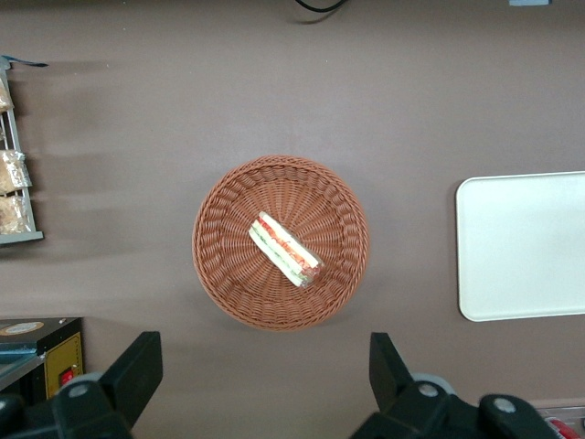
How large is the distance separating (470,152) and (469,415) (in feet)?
2.065

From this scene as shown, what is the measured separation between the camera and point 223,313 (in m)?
0.643

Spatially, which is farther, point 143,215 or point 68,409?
point 143,215

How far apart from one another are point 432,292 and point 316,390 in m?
0.282

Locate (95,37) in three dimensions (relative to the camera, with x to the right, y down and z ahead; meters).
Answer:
(-0.346, -0.325, 0.611)

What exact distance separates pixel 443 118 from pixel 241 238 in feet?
1.379

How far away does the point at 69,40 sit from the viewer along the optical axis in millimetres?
610

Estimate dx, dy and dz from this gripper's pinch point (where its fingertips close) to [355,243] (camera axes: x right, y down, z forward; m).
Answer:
(0.114, -0.019, 0.438)

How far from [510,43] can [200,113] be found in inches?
22.29

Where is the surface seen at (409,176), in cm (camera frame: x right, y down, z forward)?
(20.6, -8.7, 63.8)

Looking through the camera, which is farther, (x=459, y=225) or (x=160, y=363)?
(x=459, y=225)

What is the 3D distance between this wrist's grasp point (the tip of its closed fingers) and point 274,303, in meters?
0.477

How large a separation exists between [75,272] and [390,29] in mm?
709

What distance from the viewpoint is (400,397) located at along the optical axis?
0.103 metres

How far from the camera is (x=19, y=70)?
2.003 feet

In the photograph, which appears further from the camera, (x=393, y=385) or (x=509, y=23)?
(x=509, y=23)

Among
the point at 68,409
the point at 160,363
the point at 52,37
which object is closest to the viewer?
the point at 68,409

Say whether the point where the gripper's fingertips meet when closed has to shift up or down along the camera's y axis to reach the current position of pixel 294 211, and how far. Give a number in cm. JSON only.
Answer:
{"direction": "up", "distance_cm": 7.4}

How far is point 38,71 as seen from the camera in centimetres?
61.2

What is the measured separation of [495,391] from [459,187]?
1.289 ft

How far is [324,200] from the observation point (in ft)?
2.040

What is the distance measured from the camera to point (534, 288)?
0.653 metres

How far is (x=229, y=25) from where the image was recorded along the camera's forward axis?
615 millimetres

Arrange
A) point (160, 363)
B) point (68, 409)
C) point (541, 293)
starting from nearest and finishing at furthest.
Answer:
point (68, 409) → point (160, 363) → point (541, 293)

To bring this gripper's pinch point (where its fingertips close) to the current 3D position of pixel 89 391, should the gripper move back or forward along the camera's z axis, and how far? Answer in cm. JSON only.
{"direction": "back", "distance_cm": 5.9}

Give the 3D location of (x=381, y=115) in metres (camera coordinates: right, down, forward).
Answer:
(0.154, -0.194, 0.631)

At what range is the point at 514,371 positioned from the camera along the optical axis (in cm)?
66.3
